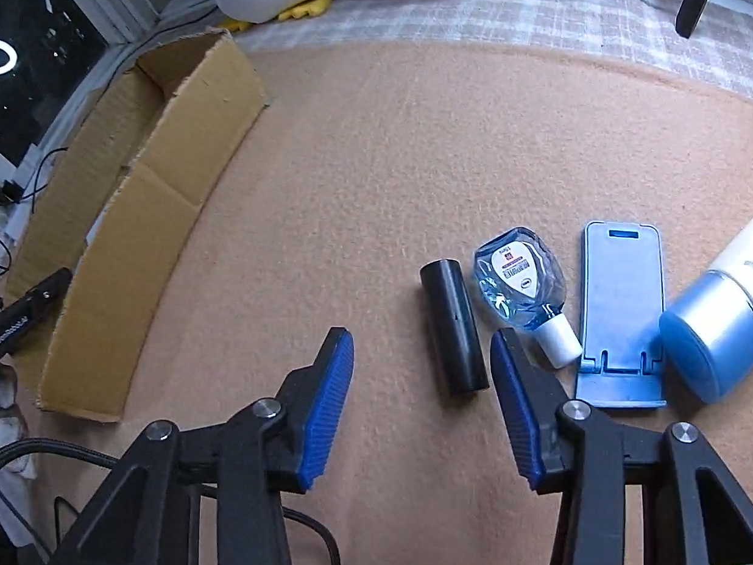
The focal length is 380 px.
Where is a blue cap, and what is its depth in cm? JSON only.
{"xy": [714, 340], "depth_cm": 9.3}
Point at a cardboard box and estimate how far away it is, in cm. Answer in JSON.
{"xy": [139, 170], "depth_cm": 15.3}
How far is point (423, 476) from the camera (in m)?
0.12
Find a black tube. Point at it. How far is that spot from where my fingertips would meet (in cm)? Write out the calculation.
Where the fingertips would meet: at (424, 343), depth ≈ 12.9 cm
Black tube: at (450, 312), depth ≈ 13.5 cm
Forward = object depth − fingertip depth = 13.5 − 12.9 = 0.6 cm
Right of the fingertips ≈ 1.0 cm
Down from the fingertips ≈ -1.0 cm
Straight-line distance = √(forward² + right² + down²) = √(0.6² + 1.0² + (-1.0)²) = 1.5 cm
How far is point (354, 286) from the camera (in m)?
0.16
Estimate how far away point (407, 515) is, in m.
0.12
